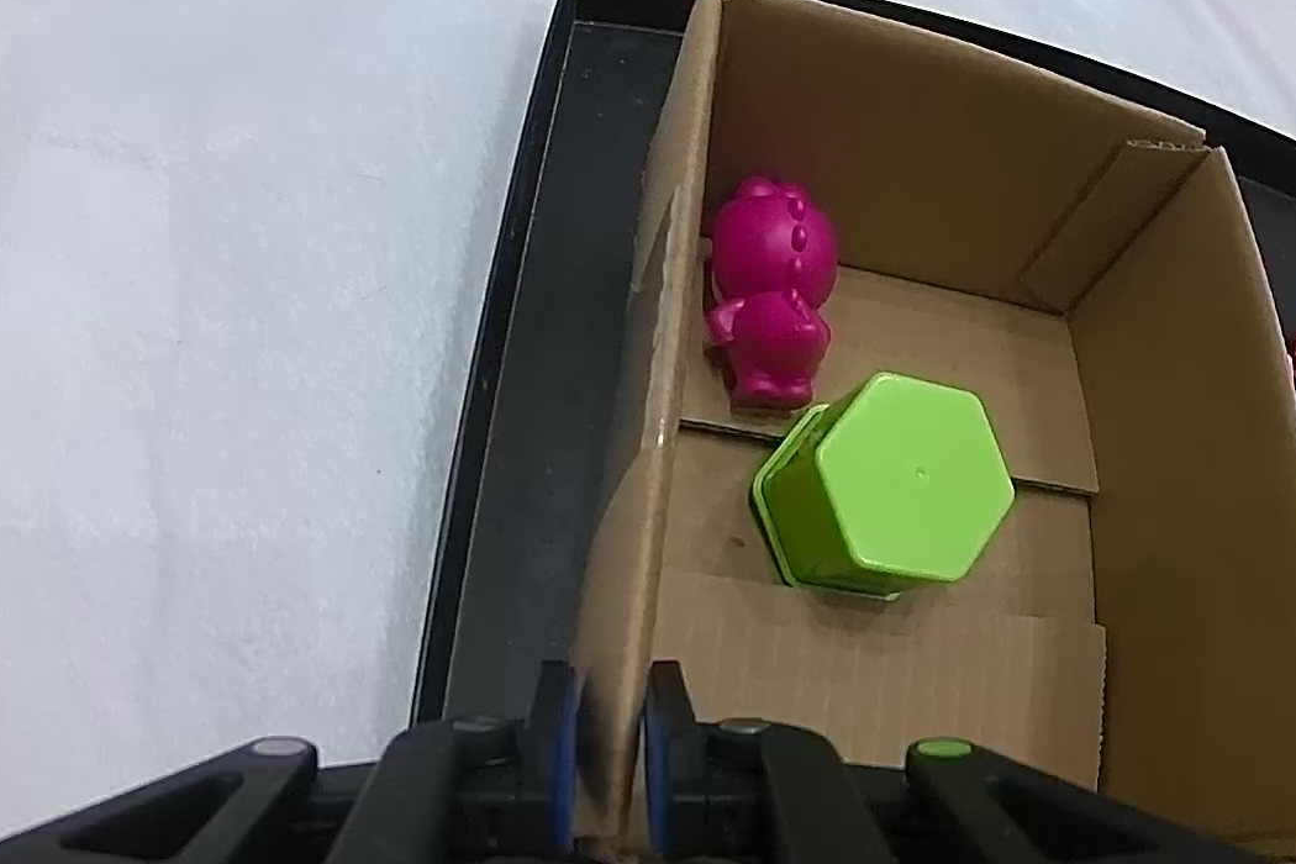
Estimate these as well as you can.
Confirm or deny: the green hexagonal cup at x=886, y=489 is wider than 10 centimeters. Reply YES or NO.
NO.

So which is further, the white cloth at x=78, y=132 or the cardboard box at x=1044, y=243?
white cloth

How far is the white cloth at x=78, y=132 located from the green hexagonal cup at x=886, y=489, in cm? Just the number.
30.8

What is the distance between the camera and the green hexagonal cup at x=886, y=489, in cm? Just the number.
19.4

